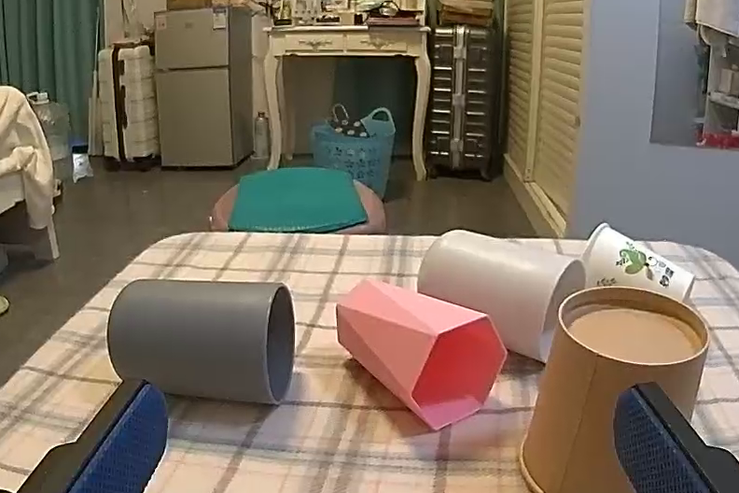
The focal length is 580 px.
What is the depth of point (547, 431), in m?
0.248
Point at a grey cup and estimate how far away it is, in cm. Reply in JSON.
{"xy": [201, 339], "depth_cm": 29.6}
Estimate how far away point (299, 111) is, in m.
2.864
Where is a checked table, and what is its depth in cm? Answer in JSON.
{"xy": [317, 484], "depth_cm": 26.4}
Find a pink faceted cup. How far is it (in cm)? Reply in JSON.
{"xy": [420, 348], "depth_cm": 29.2}
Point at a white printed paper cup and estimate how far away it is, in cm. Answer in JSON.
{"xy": [639, 264], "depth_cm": 38.0}
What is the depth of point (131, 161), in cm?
279.5
